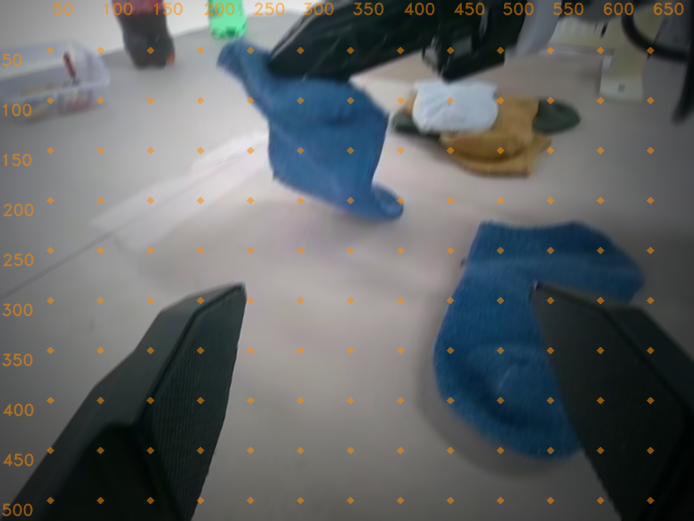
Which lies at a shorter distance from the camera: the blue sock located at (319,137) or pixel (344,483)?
Pixel (344,483).

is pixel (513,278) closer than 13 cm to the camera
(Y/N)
N.

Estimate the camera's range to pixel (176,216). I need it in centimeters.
29.3 cm.

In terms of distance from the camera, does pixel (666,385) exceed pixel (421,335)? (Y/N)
N.

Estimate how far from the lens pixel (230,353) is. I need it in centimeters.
9.3 cm.

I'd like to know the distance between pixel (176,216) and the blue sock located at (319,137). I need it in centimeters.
13.9 cm.

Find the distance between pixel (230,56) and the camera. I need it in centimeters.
19.2 cm.

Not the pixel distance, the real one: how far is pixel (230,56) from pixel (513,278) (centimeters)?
17.6 cm.

